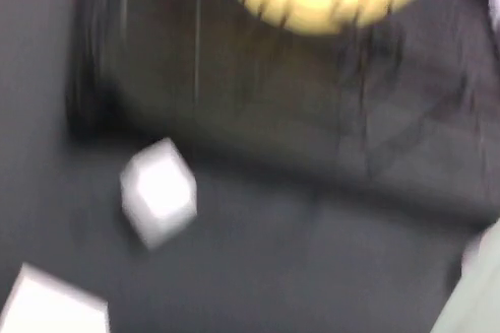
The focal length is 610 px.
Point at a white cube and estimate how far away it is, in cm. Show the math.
Location: (157, 181)
Opposite edges: (134, 155), (180, 228)
Span in pixels = √((180 − 134)² + (228 − 155)²) = 86 px
Real span ≈ 6.4 cm
Distance = focal length × real span / span in pixels = 610 × 6.4 / 86 = 45.4 cm
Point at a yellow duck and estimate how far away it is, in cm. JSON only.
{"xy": [308, 15], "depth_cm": 55.3}
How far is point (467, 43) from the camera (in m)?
0.680
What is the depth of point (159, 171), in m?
0.452
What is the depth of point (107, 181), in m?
0.439
